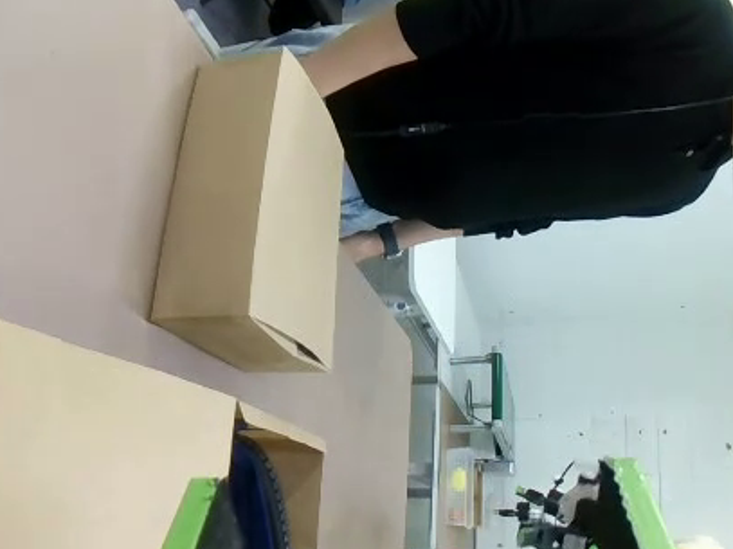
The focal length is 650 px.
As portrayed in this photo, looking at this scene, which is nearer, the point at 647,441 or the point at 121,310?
the point at 121,310

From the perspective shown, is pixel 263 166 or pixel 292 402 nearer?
pixel 263 166

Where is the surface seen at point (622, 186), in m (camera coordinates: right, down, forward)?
(0.352, -0.125, 0.852)

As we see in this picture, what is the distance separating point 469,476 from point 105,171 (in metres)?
2.167

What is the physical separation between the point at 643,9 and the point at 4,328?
29.64 inches

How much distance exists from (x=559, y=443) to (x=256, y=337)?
10.560ft

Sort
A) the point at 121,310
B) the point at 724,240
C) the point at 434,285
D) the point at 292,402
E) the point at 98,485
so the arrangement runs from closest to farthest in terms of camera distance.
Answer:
the point at 98,485 < the point at 121,310 < the point at 292,402 < the point at 434,285 < the point at 724,240

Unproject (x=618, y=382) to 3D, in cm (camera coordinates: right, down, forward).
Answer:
(141.6, 60.2, 344.9)

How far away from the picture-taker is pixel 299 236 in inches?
21.58

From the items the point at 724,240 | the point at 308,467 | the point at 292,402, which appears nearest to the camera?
the point at 308,467

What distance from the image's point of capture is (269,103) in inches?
19.82

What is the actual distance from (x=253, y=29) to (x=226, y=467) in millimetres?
2178

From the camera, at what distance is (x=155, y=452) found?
358 millimetres

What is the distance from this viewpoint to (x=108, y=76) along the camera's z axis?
1.423 feet

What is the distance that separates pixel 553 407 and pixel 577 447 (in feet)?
0.867

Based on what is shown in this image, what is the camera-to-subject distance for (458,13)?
75.4 centimetres

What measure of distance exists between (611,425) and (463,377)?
1.455m

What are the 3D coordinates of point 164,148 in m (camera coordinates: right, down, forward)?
(-0.162, -0.102, 0.502)

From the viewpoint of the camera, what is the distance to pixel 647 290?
344.6 cm

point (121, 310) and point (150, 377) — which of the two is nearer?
point (150, 377)

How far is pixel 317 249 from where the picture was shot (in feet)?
1.916

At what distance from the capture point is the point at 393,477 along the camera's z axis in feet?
3.718

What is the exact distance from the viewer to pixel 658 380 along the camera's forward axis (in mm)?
3389
